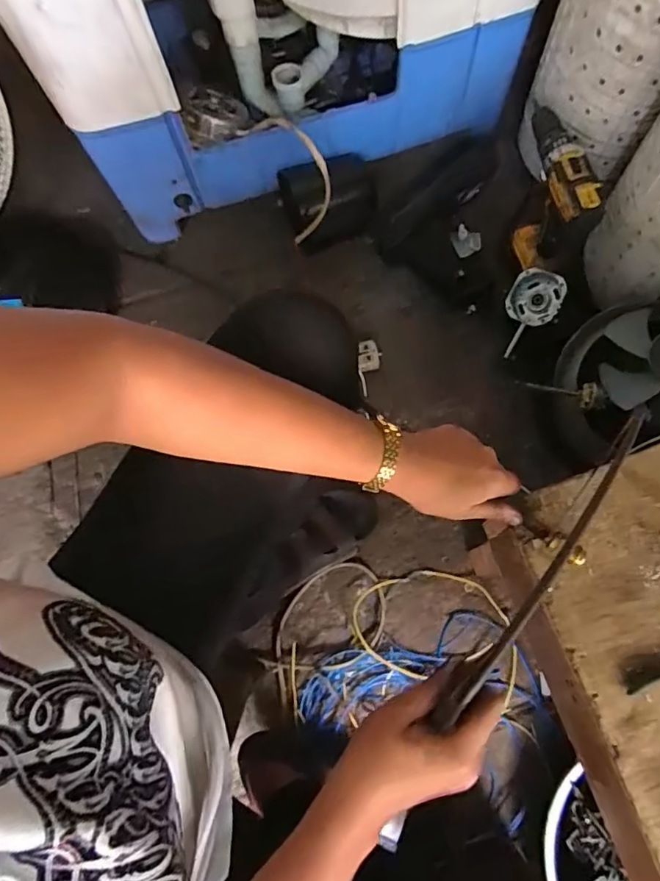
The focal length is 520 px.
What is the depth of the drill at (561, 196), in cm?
79.6
